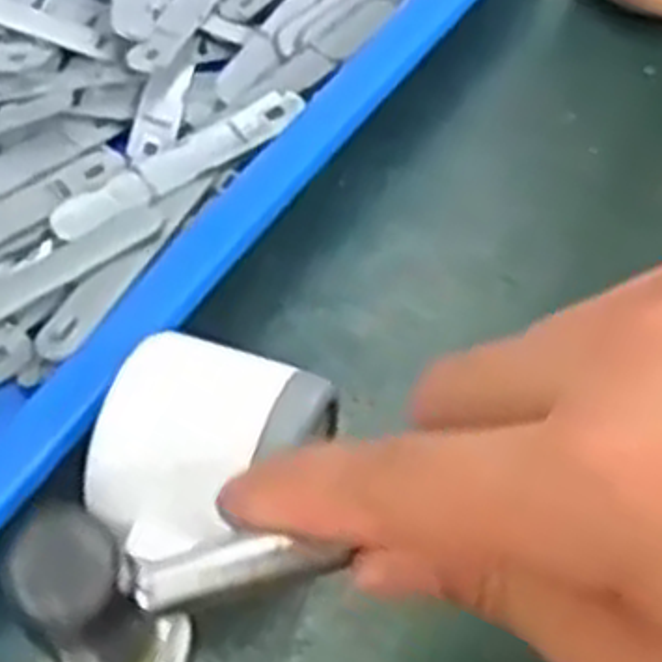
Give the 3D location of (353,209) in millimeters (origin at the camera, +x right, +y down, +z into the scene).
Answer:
(7, -41, 452)

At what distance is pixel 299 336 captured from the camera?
417 millimetres

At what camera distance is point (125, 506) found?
1.109ft

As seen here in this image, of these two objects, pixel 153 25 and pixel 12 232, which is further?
pixel 153 25

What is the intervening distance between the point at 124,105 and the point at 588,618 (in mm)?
279

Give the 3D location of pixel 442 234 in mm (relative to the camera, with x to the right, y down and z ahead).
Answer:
(37, -32, 442)

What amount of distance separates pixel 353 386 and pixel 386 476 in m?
0.16

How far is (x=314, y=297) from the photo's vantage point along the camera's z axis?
0.43m

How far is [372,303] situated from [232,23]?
0.13m

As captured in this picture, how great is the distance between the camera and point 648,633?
231 mm

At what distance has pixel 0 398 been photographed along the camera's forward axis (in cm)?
39.5

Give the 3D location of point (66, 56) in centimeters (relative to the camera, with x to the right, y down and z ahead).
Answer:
(-9.4, -9.8, 46.7)

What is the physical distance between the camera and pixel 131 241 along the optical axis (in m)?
0.42

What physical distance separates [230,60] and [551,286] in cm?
14.3

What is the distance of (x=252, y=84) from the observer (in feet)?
1.52

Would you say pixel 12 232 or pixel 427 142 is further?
pixel 427 142

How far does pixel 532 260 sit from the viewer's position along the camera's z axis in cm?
43.6

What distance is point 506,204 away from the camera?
45.1 centimetres

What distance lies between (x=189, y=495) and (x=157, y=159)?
0.477 ft

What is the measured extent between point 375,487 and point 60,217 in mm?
208
